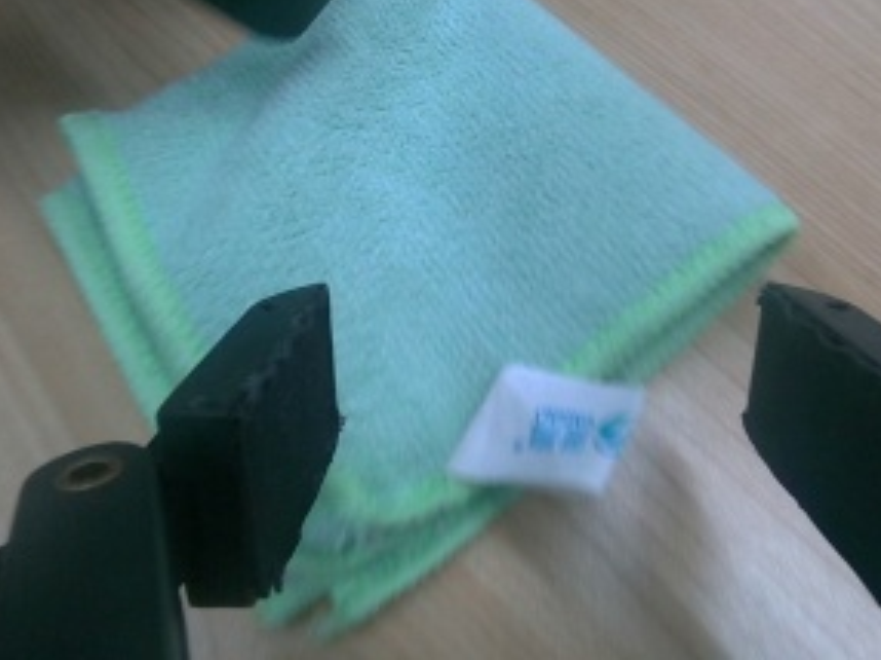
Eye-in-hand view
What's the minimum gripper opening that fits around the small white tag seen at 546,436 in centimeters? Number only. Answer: 2.8
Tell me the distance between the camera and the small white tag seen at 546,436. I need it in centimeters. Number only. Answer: 12.0
